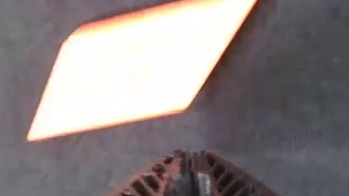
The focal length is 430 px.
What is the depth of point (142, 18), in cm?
10.9
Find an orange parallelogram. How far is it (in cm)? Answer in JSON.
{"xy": [144, 62], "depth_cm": 11.6}
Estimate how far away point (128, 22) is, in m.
0.110
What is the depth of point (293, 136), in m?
0.122
